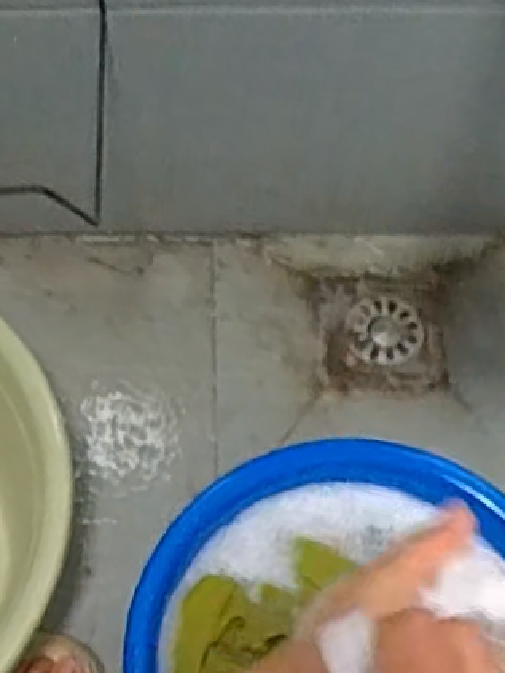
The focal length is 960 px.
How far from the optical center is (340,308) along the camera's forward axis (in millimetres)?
920

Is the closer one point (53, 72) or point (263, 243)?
point (53, 72)

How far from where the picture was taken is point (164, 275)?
0.919 meters

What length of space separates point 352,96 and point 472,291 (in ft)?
0.833

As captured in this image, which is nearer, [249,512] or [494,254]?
[249,512]

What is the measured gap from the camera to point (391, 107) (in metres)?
0.789

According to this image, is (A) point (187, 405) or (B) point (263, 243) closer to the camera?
(A) point (187, 405)

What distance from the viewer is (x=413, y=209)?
909mm

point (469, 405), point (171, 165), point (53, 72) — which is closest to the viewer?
point (53, 72)

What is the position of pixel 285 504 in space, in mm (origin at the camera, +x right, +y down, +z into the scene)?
(26, 134, 761)

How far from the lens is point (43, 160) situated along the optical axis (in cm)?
76.1

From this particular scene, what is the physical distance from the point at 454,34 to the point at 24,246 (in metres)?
0.422

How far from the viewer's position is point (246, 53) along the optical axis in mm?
708

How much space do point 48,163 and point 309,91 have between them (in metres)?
0.211

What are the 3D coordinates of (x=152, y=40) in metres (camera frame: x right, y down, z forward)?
(-0.072, -0.210, 0.695)

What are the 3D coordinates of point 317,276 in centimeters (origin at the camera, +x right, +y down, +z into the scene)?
(6.1, -5.6, 93.0)

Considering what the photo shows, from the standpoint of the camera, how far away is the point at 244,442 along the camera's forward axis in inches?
33.68

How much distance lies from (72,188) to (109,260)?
0.485 feet

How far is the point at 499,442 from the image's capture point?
2.821 ft

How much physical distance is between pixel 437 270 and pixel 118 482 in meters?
0.367

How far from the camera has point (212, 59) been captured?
713 mm

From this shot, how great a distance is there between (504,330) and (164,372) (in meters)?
0.318

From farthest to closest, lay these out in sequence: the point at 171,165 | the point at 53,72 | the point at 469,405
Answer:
1. the point at 469,405
2. the point at 171,165
3. the point at 53,72
